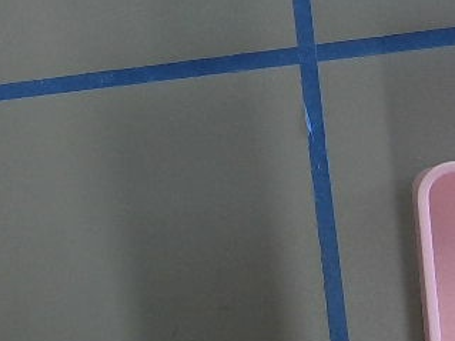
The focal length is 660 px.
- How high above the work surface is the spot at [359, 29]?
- Its height is 0 millimetres.
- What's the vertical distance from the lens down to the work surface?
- The camera is at 381 millimetres.
